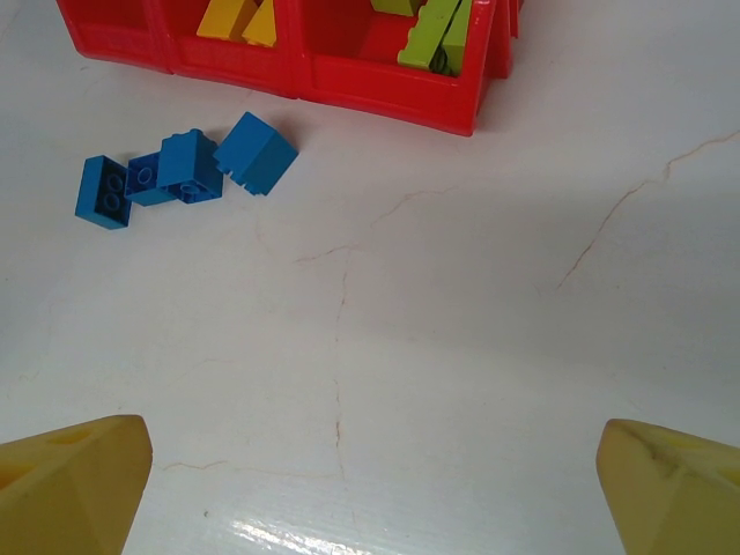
Which is nearer the gripper, the red tray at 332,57 or the yellow lego at 224,22?
A) the red tray B) the yellow lego
Answer: A
Determine whether the gripper is lined up with the green lego at 453,43 to a tolerance of 5 centimeters.
A) Yes B) No
Answer: B
How far does the green lego at 453,43 lie from the point of view of this shot?
A) 26 centimeters B) 51 centimeters C) 100 centimeters
Answer: A
